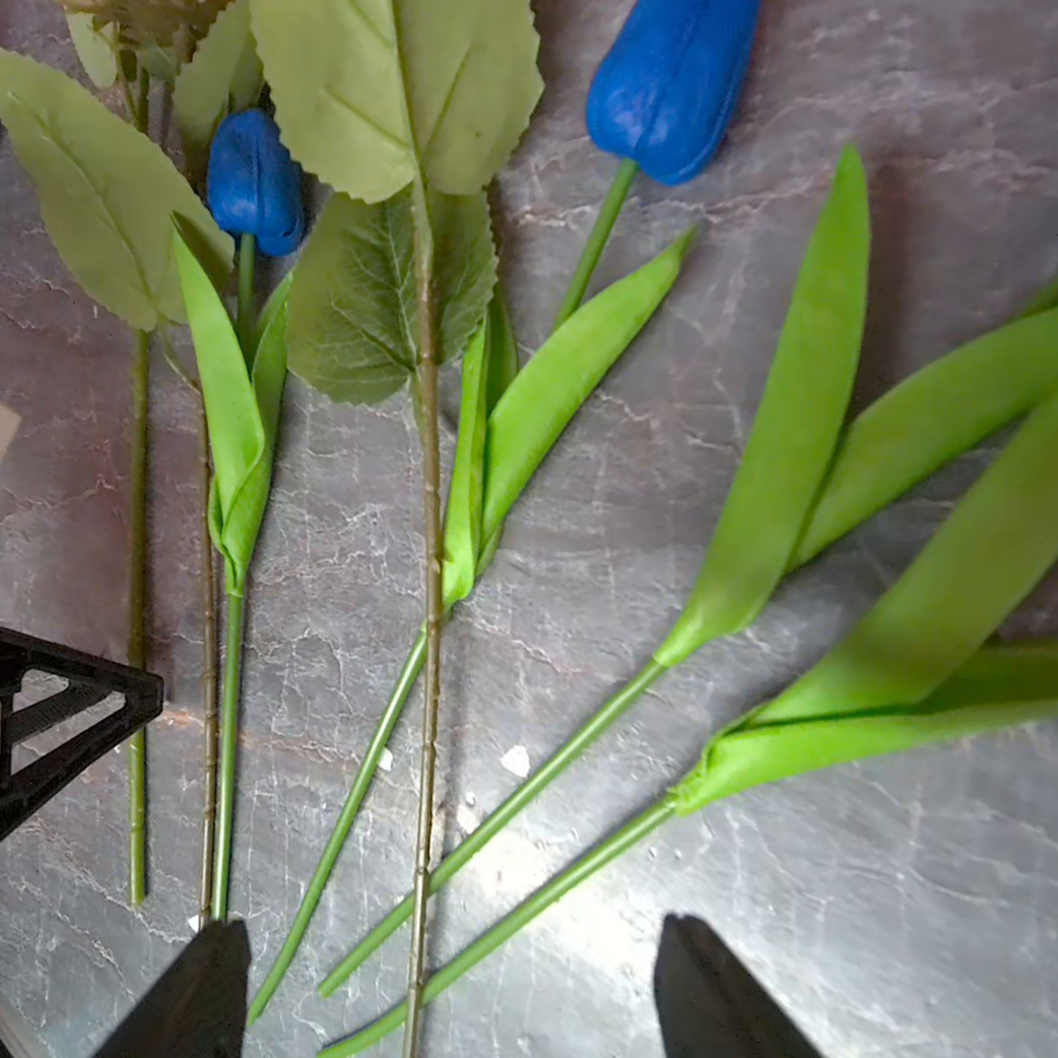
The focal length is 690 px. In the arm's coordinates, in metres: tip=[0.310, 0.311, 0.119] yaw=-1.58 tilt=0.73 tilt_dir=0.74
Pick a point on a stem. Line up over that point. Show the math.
Stem: at (627, 695)
Going straight down, the gripper lands at: (649, 794)
Gap right in the picture: about -0.002 m
Gap up in the picture: about 0.026 m
Picture right, in the arm's axes = (cos(yaw), sin(yaw)) = (cos(-1.58), sin(-1.58)) = (-0.009, -1.000)
Picture up, in the arm's axes = (-sin(yaw), cos(yaw)) = (1.000, -0.009)
Move = gap right * picture right + gap up * picture up = -0.002 * (-0.009, -1.000) + 0.026 * (1.000, -0.009) = (0.026, 0.002) m
Goal = tip + move = (0.310, 0.311) + (0.026, 0.002) = (0.336, 0.313) m
Distance to move = sqrt(0.026^2 + 0.002^2) = 0.026 m
Already lined up (within 0.02 m)? 0.026 >= 0.02, so no
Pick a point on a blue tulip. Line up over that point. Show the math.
Blue tulip: at (255, 187)
Going straight down, the gripper lands at: (649, 794)
Gap right in the picture: about -0.117 m
Gap up in the picture: about 0.175 m
Picture right, in the arm's axes = (cos(yaw), sin(yaw)) = (cos(-1.58), sin(-1.58)) = (-0.009, -1.000)
Picture up, in the arm's axes = (-sin(yaw), cos(yaw)) = (1.000, -0.009)
Move = gap right * picture right + gap up * picture up = -0.117 * (-0.009, -1.000) + 0.175 * (1.000, -0.009) = (0.176, 0.115) m
Goal = tip + move = (0.310, 0.311) + (0.176, 0.115) = (0.486, 0.426) m
Distance to move = sqrt(0.176^2 + 0.115^2) = 0.210 m
Already lined up (within 0.02 m)? 0.210 >= 0.02, so no
